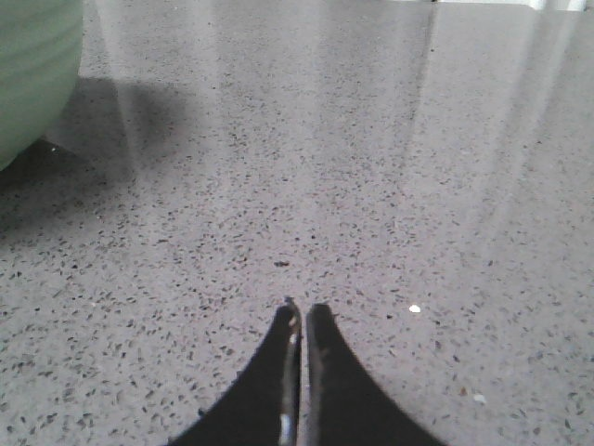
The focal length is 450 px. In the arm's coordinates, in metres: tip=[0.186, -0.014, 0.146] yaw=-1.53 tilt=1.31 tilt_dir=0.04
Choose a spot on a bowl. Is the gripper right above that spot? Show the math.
Bowl: at (32, 75)
Where the gripper would land: (304, 416)
Offset right in the image ≈ -0.110 m
Offset up in the image ≈ 0.116 m
Image right, in the arm's axes = (cos(yaw), sin(yaw)) = (cos(-1.53), sin(-1.53)) = (0.041, -0.999)
Image up, in the arm's axes = (-sin(yaw), cos(yaw)) = (0.999, 0.041)
Move = offset right × image right + offset up × image up = -0.110 × (0.041, -0.999) + 0.116 × (0.999, 0.041) = (0.111, 0.115) m
Target = tip + move = (0.186, -0.014) + (0.111, 0.115) = (0.297, 0.101) m
Length of the move = √(0.111² + 0.115²) = 0.160 m
Lined up (within 0.02 m)? 0.160 ≥ 0.02, so no
